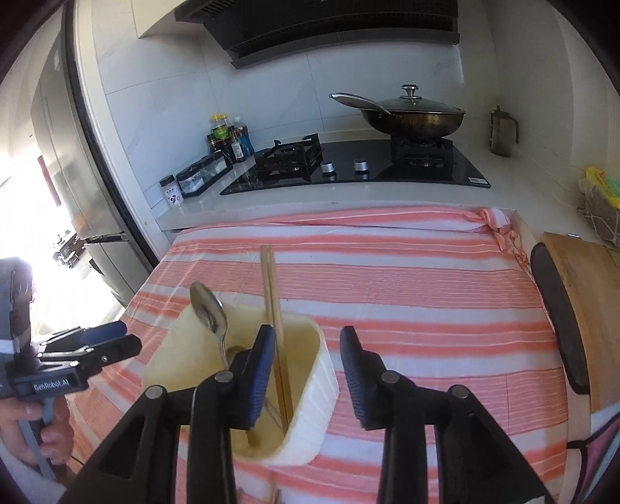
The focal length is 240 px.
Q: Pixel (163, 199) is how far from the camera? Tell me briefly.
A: About 71.6 cm.
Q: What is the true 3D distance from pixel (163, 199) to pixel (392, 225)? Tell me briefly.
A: About 74.7 cm, straight-line.
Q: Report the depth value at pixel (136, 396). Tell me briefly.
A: It's 28.0 cm away.
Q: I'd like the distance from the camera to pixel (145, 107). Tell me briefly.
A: Roughly 54.7 cm from the viewpoint.
